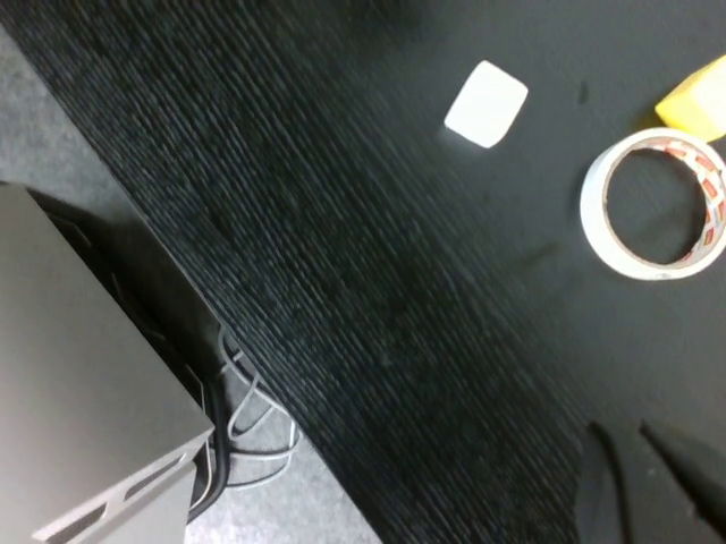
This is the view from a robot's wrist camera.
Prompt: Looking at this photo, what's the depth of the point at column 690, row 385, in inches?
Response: The camera is 18.0 in from the point at column 690, row 385.

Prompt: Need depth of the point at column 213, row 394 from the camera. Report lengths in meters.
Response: Looks like 1.141 m.

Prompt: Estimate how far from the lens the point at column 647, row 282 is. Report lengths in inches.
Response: 18.0 in from the camera.

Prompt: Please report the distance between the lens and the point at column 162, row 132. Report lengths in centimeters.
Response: It's 41.9 cm away.

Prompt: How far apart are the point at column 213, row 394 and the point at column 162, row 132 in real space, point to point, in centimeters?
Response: I'd say 78.4 cm.

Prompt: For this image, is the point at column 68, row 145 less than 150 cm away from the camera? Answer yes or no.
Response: yes

